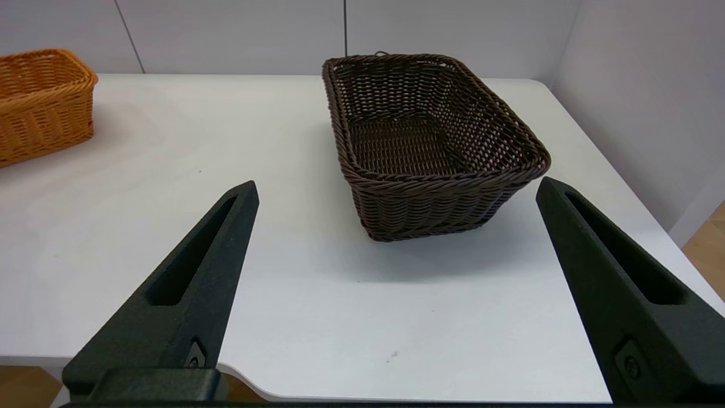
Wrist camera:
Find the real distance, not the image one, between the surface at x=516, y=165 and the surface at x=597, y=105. In the real scene, the surface at x=516, y=165 and the surface at x=597, y=105 are separated by 35.1 cm, point to point.
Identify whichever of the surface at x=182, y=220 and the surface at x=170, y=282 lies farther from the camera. Measured from the camera, the farther of the surface at x=182, y=220 and the surface at x=170, y=282 is the surface at x=182, y=220.
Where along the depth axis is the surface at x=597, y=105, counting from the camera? The range from the camera to the surface at x=597, y=105 is 58.9 cm.
